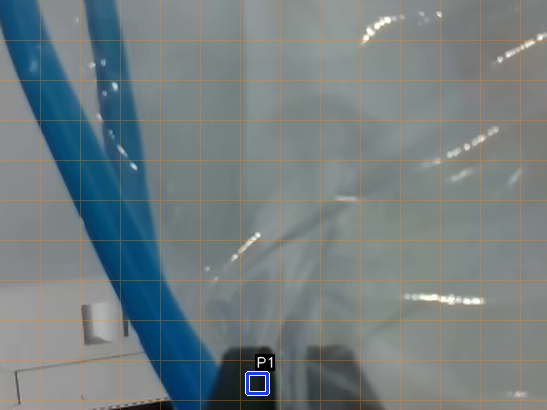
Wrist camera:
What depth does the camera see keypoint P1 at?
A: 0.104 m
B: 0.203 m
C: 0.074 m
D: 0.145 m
A
